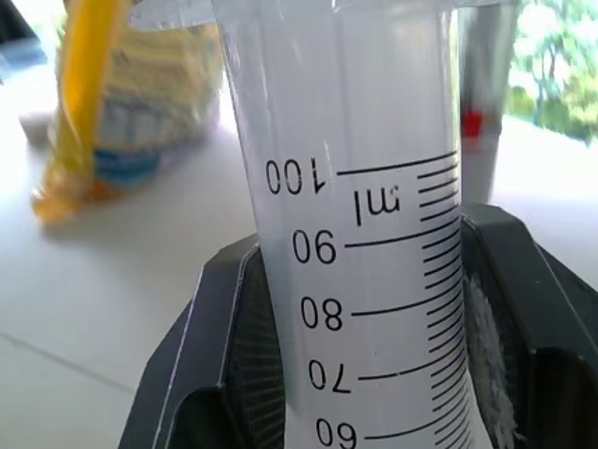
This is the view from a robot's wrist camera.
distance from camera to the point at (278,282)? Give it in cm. Maybe 8.5 cm.
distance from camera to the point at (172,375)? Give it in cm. Maybe 6.5 cm.
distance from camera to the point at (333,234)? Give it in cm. Maybe 7.8 cm.
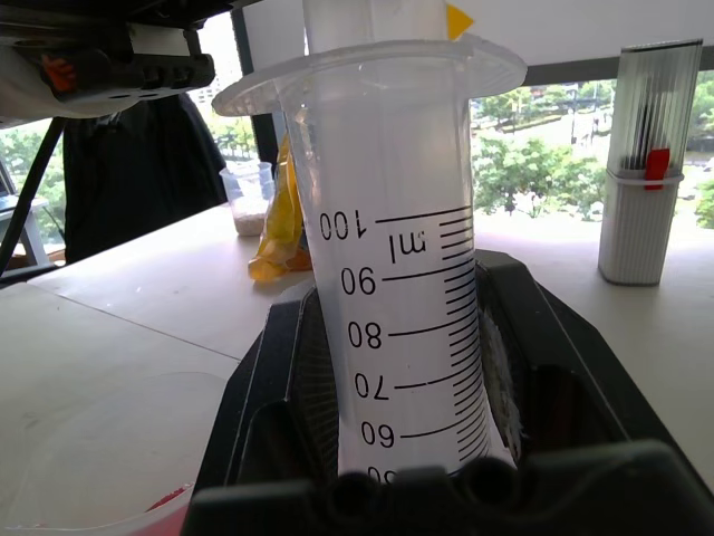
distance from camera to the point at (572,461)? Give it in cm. Maybe 5.6 cm.
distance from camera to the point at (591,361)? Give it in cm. Maybe 6.2 cm.
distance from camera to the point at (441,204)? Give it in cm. Maybe 7.7 cm.
